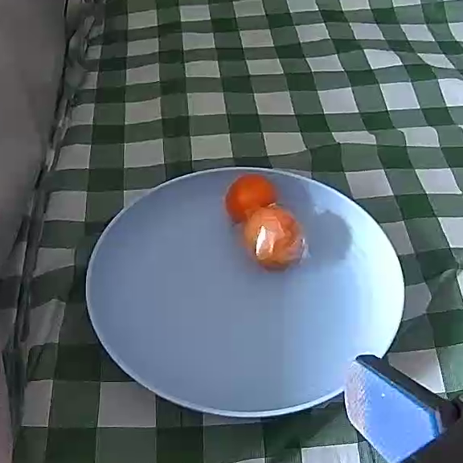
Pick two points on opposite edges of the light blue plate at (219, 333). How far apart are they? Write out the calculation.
True span ≈ 19.2 cm
Opposite edges: (86, 292), (403, 292)
Span in the image = 403 − 86 = 317 px
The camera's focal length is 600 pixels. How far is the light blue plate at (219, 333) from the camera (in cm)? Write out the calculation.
Depth = focal length × true span ÷ span in the image = 600 × 19.2 ÷ 317 = 36.3 cm
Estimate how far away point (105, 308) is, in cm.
35.2
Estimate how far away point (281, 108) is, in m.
0.513
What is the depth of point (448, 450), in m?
0.077
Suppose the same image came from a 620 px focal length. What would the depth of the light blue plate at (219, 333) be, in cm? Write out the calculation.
Depth = focal length × true span ÷ span in the image = 620 × 19.2 ÷ 317 = 37.6 cm
